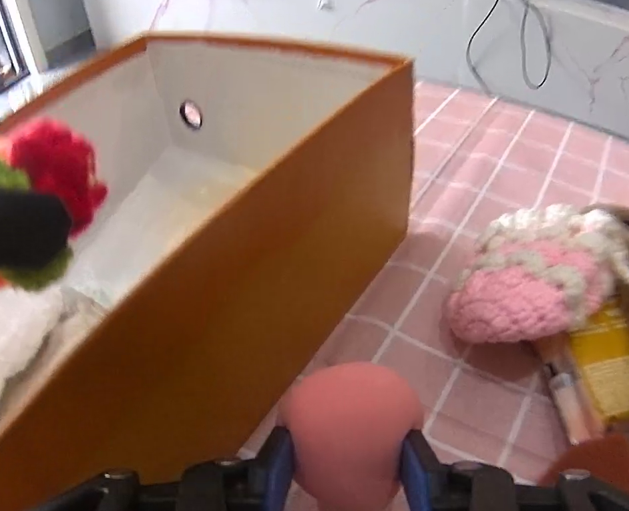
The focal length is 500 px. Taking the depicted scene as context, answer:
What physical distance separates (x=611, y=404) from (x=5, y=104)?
2.48 meters

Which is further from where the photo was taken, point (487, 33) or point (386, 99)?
point (487, 33)

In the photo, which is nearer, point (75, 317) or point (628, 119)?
point (75, 317)

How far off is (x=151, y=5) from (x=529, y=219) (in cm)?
204.5

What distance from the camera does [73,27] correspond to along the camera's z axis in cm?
219.9

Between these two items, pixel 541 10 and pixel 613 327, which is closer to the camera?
pixel 613 327

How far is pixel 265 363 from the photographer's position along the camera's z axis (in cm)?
21.5

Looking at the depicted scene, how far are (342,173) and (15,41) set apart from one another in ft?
8.73

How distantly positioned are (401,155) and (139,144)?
0.22 meters

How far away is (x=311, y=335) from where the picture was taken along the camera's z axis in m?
0.25

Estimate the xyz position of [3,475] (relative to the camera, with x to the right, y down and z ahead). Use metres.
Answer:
(-0.086, 0.056, 0.107)

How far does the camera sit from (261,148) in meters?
0.35

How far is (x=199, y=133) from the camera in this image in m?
0.38

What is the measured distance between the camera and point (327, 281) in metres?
0.24

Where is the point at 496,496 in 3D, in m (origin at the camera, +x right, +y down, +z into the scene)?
(0.032, 0.042, 0.077)

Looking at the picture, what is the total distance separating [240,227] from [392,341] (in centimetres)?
12.1

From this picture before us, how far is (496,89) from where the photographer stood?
4.306 ft

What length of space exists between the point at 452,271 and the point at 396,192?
0.06 meters

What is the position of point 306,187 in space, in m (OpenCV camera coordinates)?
(-0.003, -0.027, 0.197)

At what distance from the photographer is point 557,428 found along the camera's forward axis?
20.8 centimetres

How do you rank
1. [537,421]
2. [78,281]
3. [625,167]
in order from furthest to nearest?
[625,167]
[78,281]
[537,421]

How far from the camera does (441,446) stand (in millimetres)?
210

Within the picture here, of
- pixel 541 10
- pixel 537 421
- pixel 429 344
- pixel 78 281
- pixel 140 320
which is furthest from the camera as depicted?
pixel 541 10
